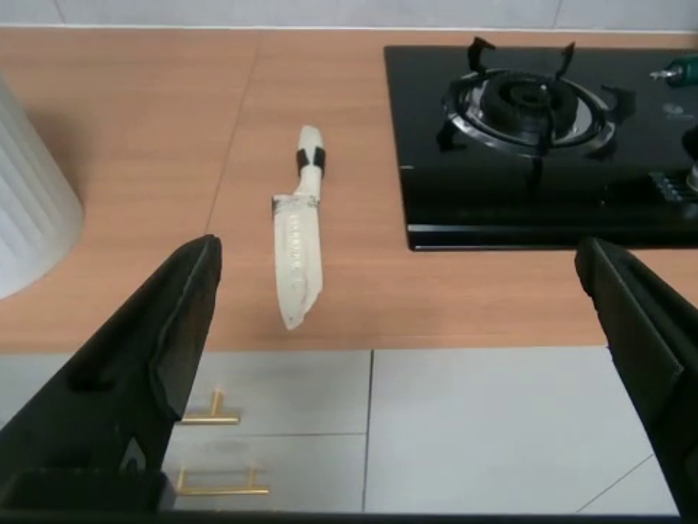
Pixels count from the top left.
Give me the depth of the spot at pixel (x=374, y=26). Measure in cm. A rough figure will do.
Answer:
I'd estimate 77 cm.
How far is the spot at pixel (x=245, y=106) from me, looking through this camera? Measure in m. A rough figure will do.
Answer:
It's roughly 0.60 m from the lens.
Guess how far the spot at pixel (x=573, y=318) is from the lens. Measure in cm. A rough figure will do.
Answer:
I'd say 41 cm.
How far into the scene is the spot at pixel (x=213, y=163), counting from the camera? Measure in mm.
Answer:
It's 525 mm away.
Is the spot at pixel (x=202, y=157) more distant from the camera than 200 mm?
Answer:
yep
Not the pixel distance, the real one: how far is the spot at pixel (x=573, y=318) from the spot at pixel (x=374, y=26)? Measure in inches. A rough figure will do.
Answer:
Around 23 in, point to point.
